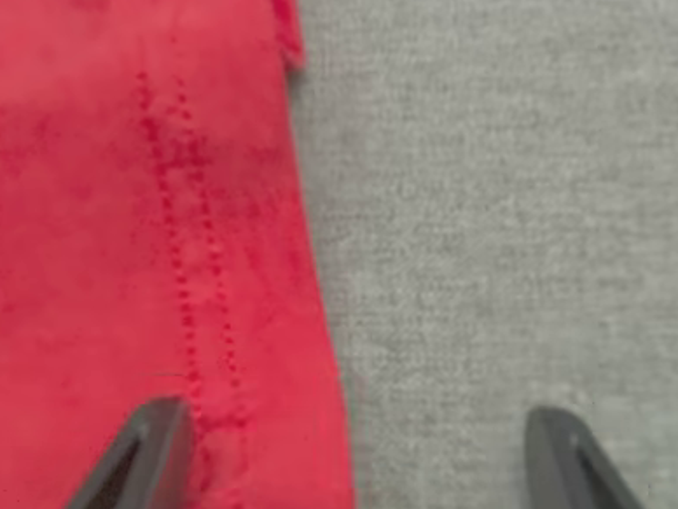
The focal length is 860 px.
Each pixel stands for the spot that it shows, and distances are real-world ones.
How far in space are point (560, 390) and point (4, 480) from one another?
0.225 ft

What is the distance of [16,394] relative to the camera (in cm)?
10.9

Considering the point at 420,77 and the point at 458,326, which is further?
the point at 420,77

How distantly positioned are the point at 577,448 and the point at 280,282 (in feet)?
0.143

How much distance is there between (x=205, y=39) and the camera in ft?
0.405

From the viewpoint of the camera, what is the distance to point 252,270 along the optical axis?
0.373 ft

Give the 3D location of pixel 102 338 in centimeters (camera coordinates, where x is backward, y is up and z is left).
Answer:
(-11.2, -1.1, 3.1)

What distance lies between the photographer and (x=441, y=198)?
126 mm

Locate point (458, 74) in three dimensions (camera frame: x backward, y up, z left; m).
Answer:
(-0.142, 0.028, -0.019)

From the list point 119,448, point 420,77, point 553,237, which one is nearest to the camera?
point 119,448

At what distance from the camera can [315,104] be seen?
14.1 cm

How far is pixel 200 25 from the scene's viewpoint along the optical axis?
12.5 cm

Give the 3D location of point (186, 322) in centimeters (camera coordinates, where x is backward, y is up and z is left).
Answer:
(-11.1, -0.9, 2.0)

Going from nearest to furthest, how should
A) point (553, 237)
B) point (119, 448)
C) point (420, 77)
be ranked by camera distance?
point (119, 448) → point (553, 237) → point (420, 77)

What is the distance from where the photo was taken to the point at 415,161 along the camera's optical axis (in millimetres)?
131

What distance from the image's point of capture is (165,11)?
12.9cm

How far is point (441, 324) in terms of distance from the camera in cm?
11.3

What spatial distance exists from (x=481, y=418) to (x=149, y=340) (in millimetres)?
43

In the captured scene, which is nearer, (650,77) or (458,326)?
(458,326)

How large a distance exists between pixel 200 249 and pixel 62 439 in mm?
30
